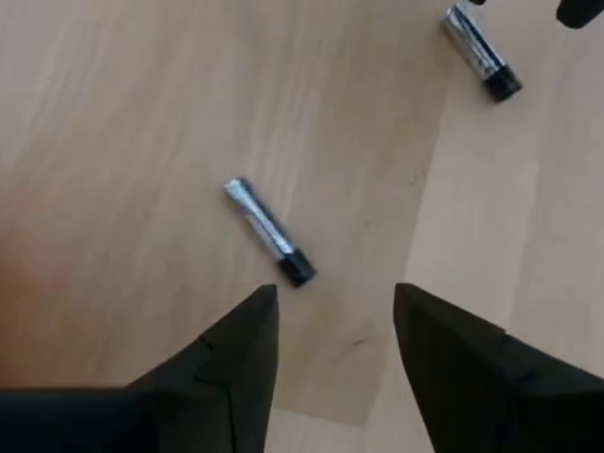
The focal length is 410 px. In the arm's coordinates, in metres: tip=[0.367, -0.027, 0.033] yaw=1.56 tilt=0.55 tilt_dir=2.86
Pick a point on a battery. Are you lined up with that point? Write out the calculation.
Battery: pixel (295, 264)
Spot straight below the gripper: (306, 298)
Error right in the image: about -0.004 m
Error up in the image: about 0.012 m
Image right, in the arm's axes = (cos(yaw), sin(yaw)) = (cos(1.56), sin(1.56)) = (0.011, 1.000)
Image up, in the arm's axes = (-sin(yaw), cos(yaw)) = (-1.000, 0.011)
Move = error right * image right + error up * image up = -0.004 * (0.011, 1.000) + 0.012 * (-1.000, 0.011) = (-0.012, -0.004) m
New position = tip + move = (0.367, -0.027) + (-0.012, -0.004) = (0.355, -0.031) m
Length of the move = sqrt((-0.012)^2 + (-0.004)^2) = 0.013 m
Lined up (within 0.02 m)? 0.013 < 0.02, so yes
